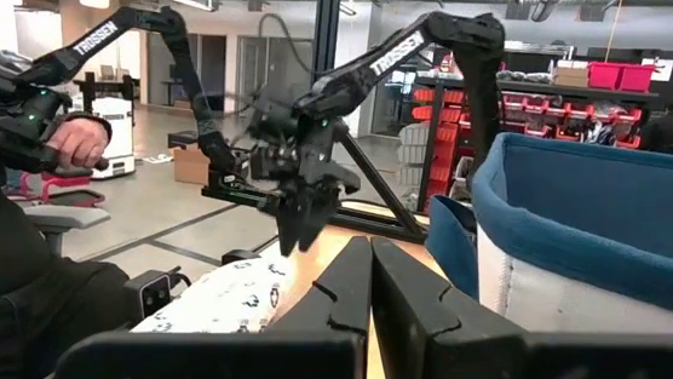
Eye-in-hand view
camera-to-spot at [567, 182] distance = 0.3 m
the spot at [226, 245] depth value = 2.6 m
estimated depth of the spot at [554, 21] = 4.0 m
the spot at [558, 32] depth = 4.0 m
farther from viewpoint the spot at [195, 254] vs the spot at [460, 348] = the spot at [195, 254]
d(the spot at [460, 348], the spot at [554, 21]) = 4.9 m
